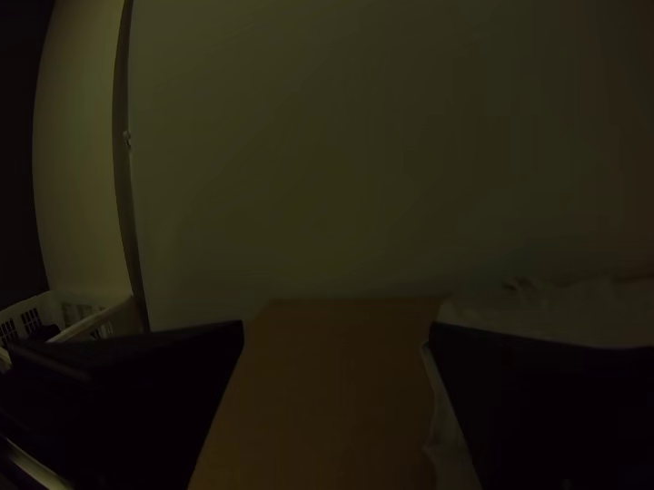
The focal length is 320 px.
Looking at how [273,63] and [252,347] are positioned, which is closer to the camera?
[252,347]

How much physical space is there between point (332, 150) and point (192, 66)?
0.351 metres

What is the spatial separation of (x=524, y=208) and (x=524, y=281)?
0.455 ft

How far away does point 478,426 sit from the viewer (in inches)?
2.62

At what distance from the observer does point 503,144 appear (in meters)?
0.487

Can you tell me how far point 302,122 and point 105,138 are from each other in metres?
0.536

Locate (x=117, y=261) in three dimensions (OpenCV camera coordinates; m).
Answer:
(-0.560, 0.043, 0.704)

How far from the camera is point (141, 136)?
58.2 cm

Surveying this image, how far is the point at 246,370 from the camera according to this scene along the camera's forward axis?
0.337 m

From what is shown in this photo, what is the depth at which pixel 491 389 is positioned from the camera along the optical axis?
0.063 meters

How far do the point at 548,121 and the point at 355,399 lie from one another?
0.586m

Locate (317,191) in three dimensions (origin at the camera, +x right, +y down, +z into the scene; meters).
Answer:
(-0.017, -0.095, 0.558)

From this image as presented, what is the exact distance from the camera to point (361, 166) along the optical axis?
0.535 m

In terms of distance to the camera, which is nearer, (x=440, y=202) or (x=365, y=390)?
(x=365, y=390)

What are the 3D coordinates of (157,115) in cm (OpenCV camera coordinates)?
(-36.6, -27.9, 56.4)

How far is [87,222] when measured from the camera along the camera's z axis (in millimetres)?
697

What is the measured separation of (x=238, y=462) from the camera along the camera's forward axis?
0.657ft

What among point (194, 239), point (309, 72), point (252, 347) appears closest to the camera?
point (252, 347)

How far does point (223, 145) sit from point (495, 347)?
591mm

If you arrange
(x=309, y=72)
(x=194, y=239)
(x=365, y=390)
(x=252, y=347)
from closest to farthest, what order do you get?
1. (x=365, y=390)
2. (x=252, y=347)
3. (x=309, y=72)
4. (x=194, y=239)

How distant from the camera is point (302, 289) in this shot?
60.7 centimetres

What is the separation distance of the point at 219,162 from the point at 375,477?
1.854 ft
